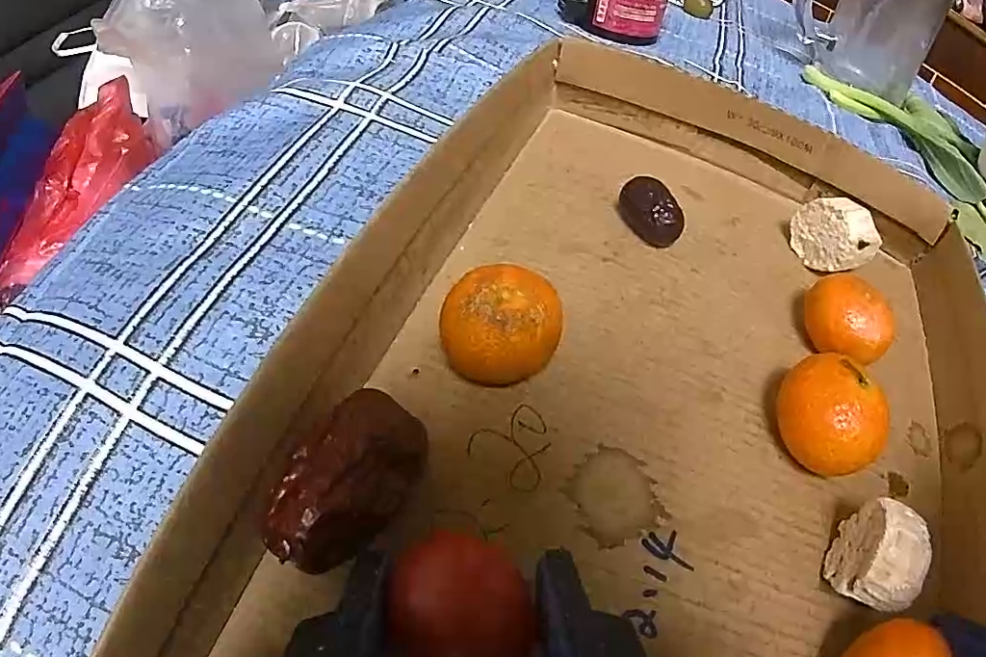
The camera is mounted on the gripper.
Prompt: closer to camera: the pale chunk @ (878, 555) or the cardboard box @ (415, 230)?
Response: pale chunk

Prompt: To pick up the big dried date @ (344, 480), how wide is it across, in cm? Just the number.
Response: 2.7

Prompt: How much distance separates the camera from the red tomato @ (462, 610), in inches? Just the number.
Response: 4.1

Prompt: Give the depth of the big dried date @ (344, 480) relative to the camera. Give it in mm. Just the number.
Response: 121

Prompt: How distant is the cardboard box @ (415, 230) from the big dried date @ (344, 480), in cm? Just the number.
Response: 7.9

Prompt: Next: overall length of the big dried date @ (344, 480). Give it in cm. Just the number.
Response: 4.4

